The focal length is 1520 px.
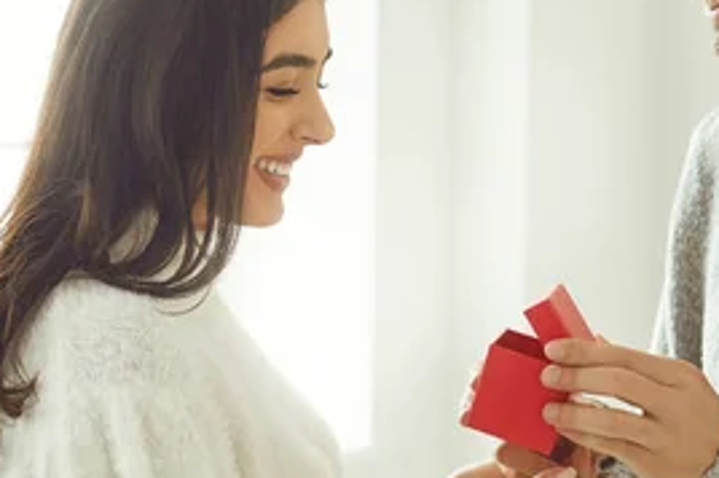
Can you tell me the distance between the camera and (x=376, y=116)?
10.2 ft

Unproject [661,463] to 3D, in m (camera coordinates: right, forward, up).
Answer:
(0.26, 1.37, -0.20)

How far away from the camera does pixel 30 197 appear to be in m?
1.44

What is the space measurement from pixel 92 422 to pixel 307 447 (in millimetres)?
296

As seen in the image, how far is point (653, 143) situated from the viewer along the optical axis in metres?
3.52

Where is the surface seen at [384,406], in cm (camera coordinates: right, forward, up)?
(5, 319, -35)

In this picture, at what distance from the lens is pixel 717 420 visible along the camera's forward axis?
135cm

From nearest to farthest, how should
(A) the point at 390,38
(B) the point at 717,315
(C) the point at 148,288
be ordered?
(C) the point at 148,288 < (B) the point at 717,315 < (A) the point at 390,38

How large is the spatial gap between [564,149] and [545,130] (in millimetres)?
81

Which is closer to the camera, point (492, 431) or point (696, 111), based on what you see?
point (492, 431)

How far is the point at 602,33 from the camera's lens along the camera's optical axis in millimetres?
3340

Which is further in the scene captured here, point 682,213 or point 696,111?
point 696,111

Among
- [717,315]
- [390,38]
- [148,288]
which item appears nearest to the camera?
[148,288]

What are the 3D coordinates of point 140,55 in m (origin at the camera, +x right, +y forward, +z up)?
(-0.20, 1.41, 0.17)

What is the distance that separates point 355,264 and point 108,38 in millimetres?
1785

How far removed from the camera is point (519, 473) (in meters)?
1.69

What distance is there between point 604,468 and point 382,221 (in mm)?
1531

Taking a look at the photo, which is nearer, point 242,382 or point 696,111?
point 242,382

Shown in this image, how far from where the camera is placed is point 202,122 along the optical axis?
4.70ft

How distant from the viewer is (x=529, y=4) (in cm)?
314

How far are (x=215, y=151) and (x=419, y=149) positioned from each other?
1.81 m

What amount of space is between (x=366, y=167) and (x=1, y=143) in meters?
0.74

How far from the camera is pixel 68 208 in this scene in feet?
4.67
